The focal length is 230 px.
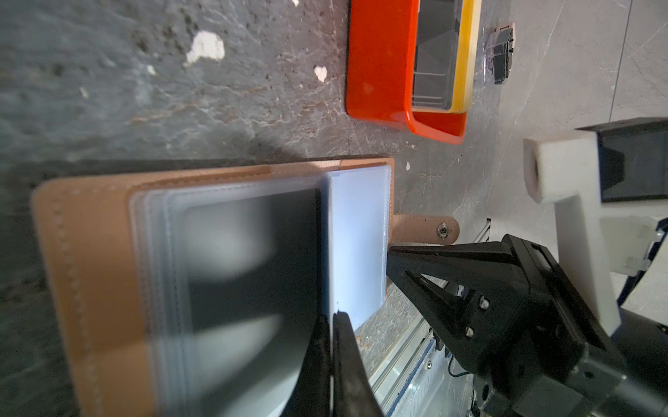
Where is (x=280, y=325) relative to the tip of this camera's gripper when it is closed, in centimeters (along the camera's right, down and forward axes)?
(-2.1, -0.1, 0.4)

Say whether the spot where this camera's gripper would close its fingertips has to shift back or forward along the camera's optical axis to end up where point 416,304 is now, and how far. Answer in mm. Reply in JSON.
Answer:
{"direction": "forward", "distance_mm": 71}

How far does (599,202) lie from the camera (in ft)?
0.336

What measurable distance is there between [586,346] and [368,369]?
13.5cm

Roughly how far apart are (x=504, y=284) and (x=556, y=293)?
0.028m

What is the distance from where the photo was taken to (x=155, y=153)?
6.7 centimetres

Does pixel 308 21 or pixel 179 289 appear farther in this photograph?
pixel 308 21

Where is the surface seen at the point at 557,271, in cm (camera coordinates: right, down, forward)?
(13.3, 4.2, 13.9)

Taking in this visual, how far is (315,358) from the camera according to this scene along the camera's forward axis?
0.239 feet

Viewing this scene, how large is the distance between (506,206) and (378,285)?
0.571 meters

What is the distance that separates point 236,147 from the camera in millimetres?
85

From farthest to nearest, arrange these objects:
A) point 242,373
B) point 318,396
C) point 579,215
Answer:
point 579,215
point 242,373
point 318,396

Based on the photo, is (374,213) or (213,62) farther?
(374,213)

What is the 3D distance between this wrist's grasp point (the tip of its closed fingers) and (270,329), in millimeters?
25

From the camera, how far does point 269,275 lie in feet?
0.299

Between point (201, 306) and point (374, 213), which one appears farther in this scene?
point (374, 213)

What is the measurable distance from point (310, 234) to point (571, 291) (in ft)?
0.461

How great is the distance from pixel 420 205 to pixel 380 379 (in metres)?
0.149

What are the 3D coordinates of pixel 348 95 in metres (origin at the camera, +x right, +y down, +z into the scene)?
(0.008, -0.051, 0.123)

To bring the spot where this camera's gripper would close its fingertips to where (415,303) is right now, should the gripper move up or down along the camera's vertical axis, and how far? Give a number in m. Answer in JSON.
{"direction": "down", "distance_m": 0.019}

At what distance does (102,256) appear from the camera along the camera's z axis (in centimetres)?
5.6

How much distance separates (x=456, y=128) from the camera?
16.1 centimetres

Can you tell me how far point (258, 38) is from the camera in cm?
8.7

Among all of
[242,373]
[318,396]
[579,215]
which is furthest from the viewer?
[579,215]

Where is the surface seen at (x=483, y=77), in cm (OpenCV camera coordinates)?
(23.6, -17.7, 36.7)

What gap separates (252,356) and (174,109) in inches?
3.38

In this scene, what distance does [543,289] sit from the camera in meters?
0.120
